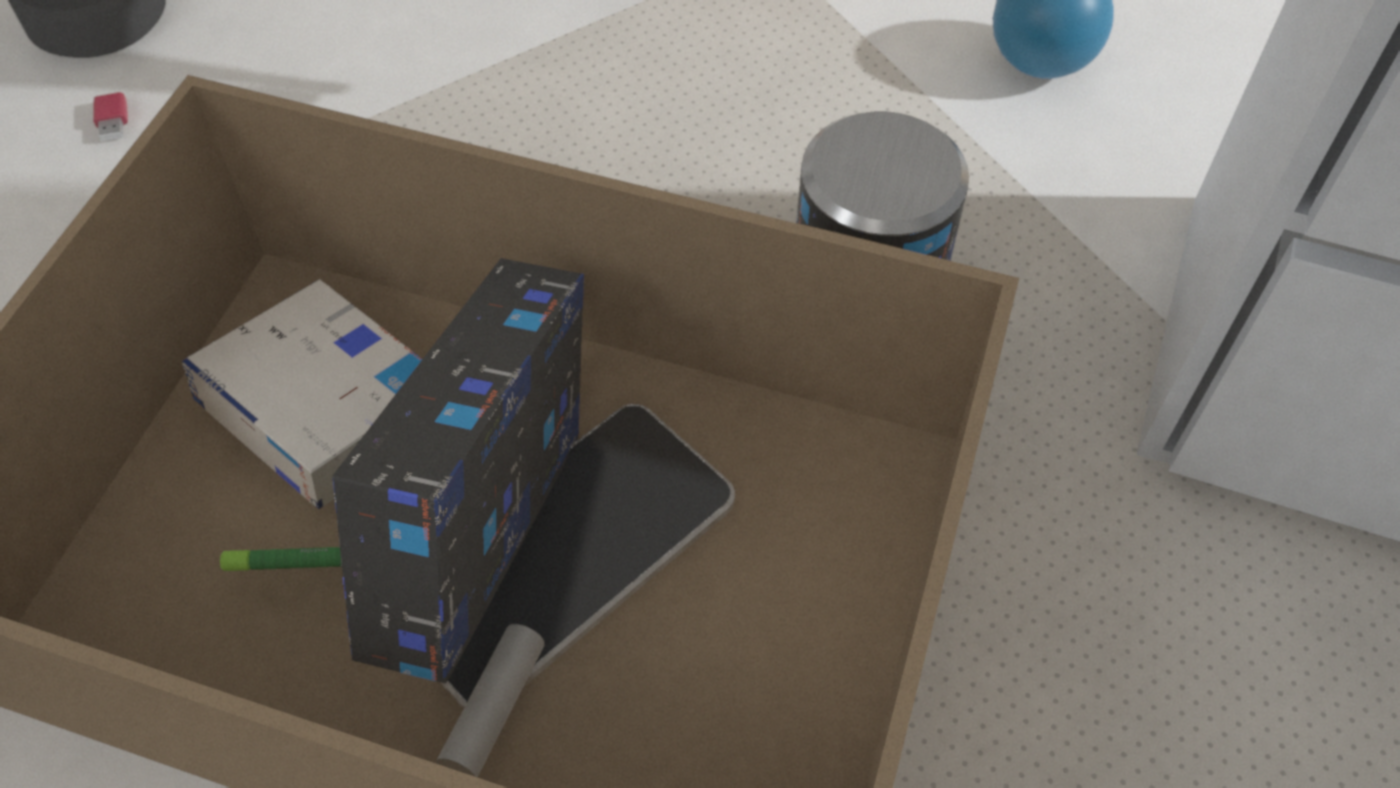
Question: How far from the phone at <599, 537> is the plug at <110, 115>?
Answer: I get 393 mm.

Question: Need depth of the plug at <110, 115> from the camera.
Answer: Looks like 737 mm.

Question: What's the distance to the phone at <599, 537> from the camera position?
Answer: It's about 584 mm away.

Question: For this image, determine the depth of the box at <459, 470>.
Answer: It's about 457 mm away.

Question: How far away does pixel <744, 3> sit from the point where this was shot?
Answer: The camera is 801 mm from pixel <744, 3>.

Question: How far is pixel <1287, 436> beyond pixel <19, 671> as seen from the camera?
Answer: Pixel <1287, 436> is farther by 73 mm.

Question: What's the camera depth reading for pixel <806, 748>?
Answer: The camera is 538 mm from pixel <806, 748>.

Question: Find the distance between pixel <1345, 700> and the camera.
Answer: Roughly 552 mm.

